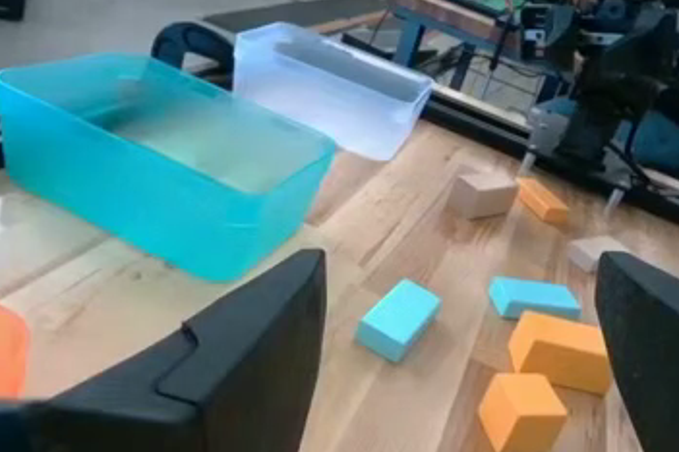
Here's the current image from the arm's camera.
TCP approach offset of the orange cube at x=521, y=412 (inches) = 6.0
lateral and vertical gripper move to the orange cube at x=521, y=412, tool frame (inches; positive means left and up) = (-1.6, -6.3)
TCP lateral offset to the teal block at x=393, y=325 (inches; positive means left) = 0.9
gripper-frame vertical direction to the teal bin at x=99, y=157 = down
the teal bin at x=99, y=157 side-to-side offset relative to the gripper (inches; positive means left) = 7.5
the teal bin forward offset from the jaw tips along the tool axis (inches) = 9.3
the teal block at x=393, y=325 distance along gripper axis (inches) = 8.4
